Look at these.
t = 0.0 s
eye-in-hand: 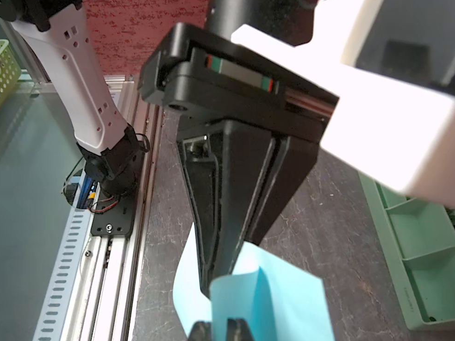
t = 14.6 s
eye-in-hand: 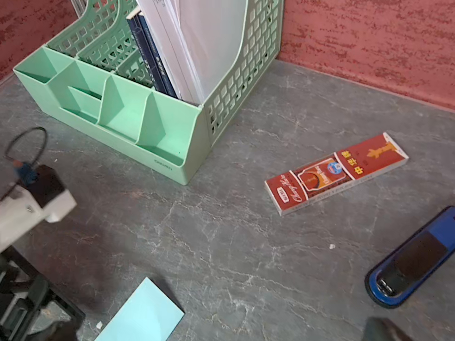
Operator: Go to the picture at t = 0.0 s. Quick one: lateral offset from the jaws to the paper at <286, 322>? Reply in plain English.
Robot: 23 mm to the right or so.
